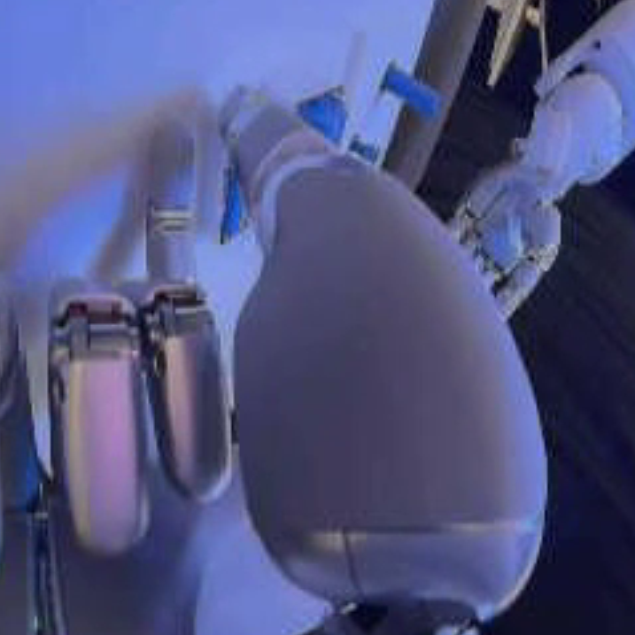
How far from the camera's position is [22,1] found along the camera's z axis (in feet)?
0.168

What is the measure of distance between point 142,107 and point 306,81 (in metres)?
0.104

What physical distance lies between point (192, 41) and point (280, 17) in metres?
0.050

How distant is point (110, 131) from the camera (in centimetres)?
9.6

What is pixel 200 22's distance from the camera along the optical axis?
0.103 meters

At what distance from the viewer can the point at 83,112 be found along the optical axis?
8.4cm

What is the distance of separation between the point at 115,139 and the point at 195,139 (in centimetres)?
3.9

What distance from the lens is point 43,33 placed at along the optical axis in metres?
0.060

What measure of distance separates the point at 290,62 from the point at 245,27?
1.58 inches

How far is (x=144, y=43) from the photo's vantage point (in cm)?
8.9

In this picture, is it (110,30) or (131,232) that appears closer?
(110,30)

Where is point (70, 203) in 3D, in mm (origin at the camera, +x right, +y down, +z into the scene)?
(-81, -29, 97)

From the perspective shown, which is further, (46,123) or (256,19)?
(256,19)

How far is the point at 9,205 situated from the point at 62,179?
0.062 ft

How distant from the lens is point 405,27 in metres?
0.255

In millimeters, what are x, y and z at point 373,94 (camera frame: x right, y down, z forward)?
(49, -138, 263)

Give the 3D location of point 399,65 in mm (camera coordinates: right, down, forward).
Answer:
(80, -171, 282)

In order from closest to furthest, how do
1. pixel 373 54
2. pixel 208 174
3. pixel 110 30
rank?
pixel 110 30 < pixel 208 174 < pixel 373 54

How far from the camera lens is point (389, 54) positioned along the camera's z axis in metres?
0.252

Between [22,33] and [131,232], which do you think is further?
[131,232]

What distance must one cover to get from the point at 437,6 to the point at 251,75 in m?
0.287

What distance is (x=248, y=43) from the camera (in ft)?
0.419

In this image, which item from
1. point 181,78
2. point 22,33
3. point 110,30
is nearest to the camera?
point 22,33
